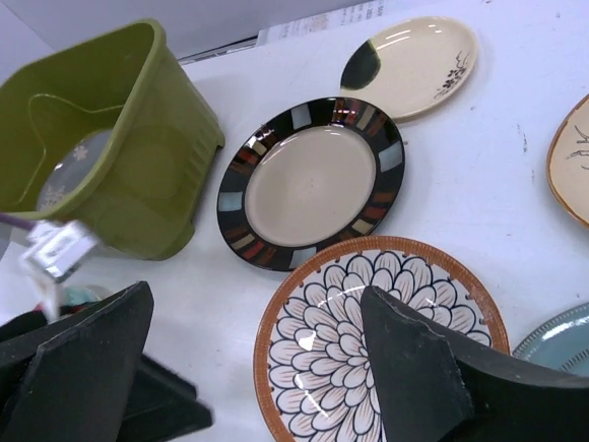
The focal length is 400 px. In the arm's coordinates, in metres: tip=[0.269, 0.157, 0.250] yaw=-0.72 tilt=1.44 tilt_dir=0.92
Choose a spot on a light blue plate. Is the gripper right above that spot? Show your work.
Light blue plate: at (562, 344)
Spot straight below the gripper: (397, 398)
Error right in the image ~ 0.122 m
Error up in the image ~ 0.025 m
Image right, in the arm's axes = (cos(yaw), sin(yaw)) = (cos(-0.72), sin(-0.72)) = (0.752, -0.659)
Image up, in the arm's axes = (-sin(yaw), cos(yaw)) = (0.659, 0.752)
Move = error right * image right + error up * image up = 0.122 * (0.752, -0.659) + 0.025 * (0.659, 0.752) = (0.108, -0.062) m
Goal = tip + move = (0.269, 0.157) + (0.108, -0.062) = (0.377, 0.095) m
Length of the move = sqrt(0.108**2 + (-0.062)**2) = 0.125 m
Lined up (within 0.02 m)? 0.125 >= 0.02, so no
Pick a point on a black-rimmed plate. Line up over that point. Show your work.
Black-rimmed plate: at (311, 183)
Spot straight below the gripper: (397, 398)
Error right in the image ~ -0.058 m
Error up in the image ~ 0.234 m
Image right, in the arm's axes = (cos(yaw), sin(yaw)) = (cos(-0.72), sin(-0.72)) = (0.752, -0.659)
Image up, in the arm's axes = (-sin(yaw), cos(yaw)) = (0.659, 0.752)
Move = error right * image right + error up * image up = -0.058 * (0.752, -0.659) + 0.234 * (0.659, 0.752) = (0.111, 0.214) m
Goal = tip + move = (0.269, 0.157) + (0.111, 0.214) = (0.380, 0.371) m
Length of the move = sqrt(0.111**2 + 0.214**2) = 0.241 m
Lined up already (within 0.02 m)? 0.241 >= 0.02, so no
